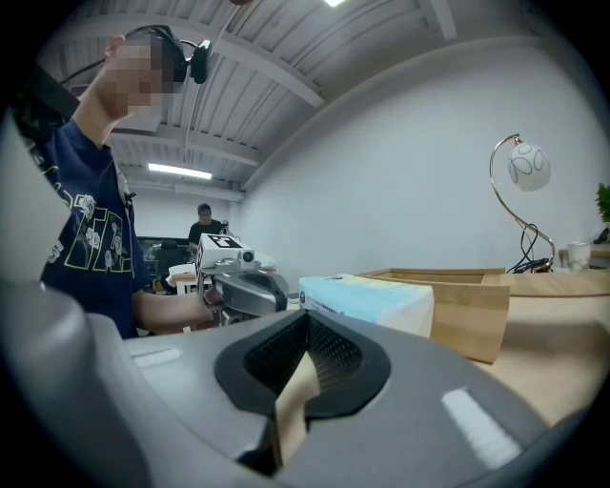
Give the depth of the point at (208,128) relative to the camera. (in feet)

about 6.7 feet

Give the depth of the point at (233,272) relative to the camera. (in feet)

about 0.7 feet

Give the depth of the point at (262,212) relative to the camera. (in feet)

about 9.4 feet

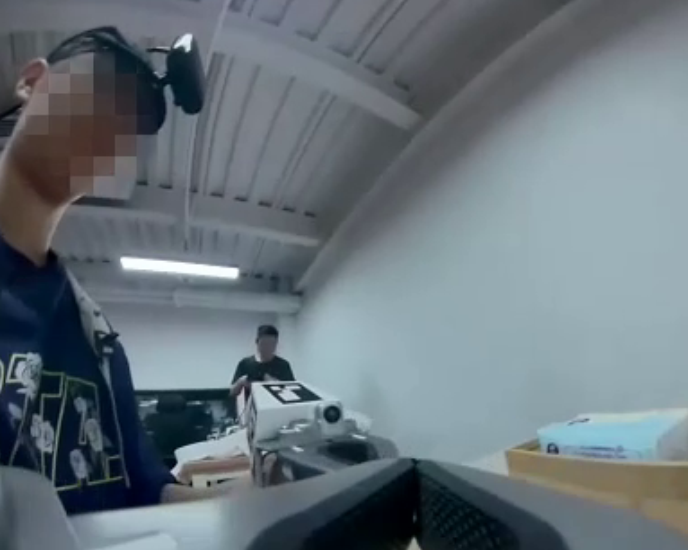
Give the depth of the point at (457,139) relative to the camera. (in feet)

about 5.7 feet

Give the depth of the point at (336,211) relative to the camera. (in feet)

about 10.7 feet

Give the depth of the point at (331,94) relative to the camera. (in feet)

about 7.2 feet

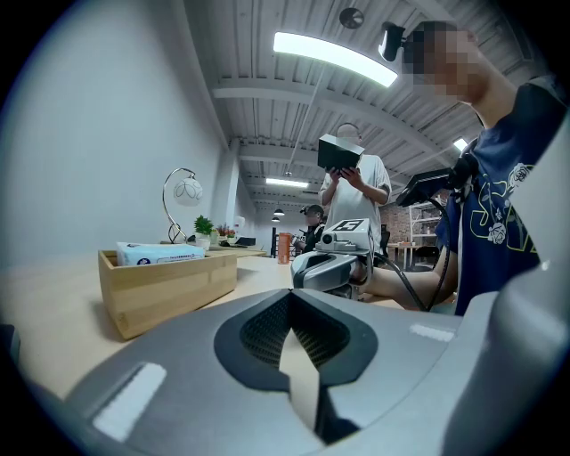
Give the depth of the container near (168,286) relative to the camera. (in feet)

about 0.5 feet

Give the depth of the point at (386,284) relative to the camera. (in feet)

about 0.8 feet

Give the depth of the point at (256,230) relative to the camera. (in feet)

about 16.1 feet

